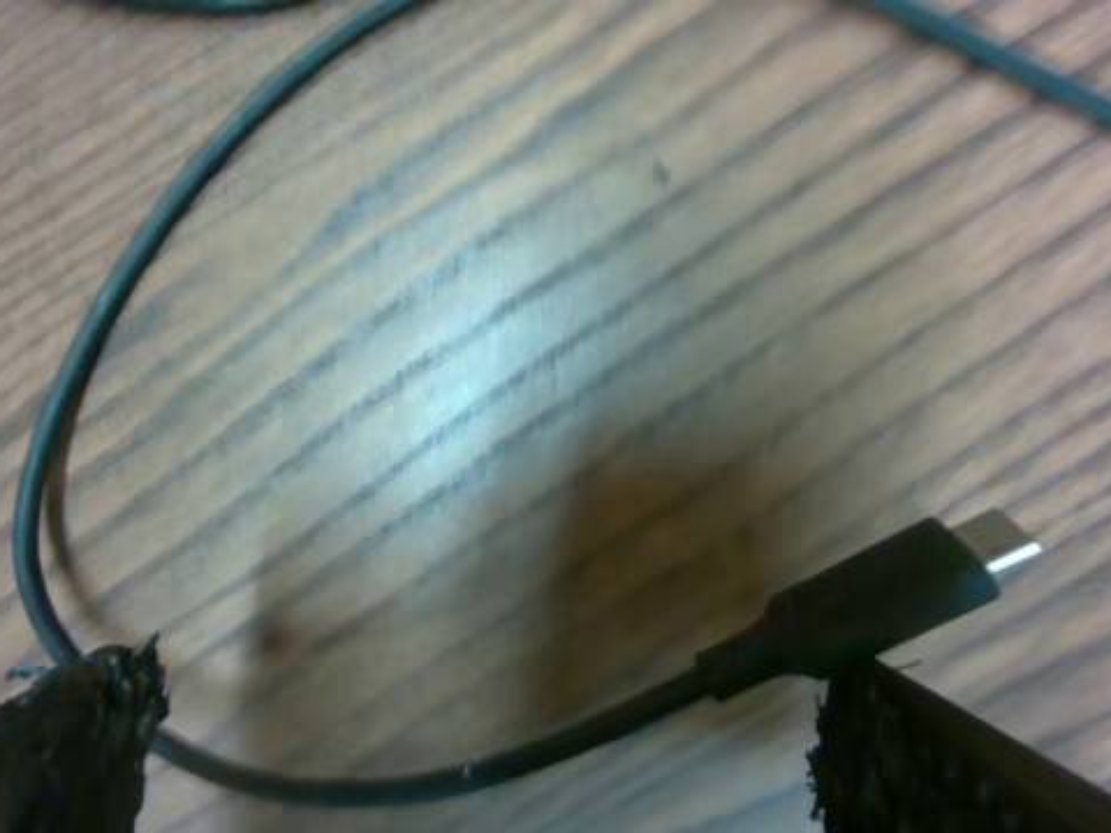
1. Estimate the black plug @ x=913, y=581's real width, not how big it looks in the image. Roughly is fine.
1 centimeter
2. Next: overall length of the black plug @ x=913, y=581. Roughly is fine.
5 centimeters
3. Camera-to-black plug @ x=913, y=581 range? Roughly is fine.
9 centimeters
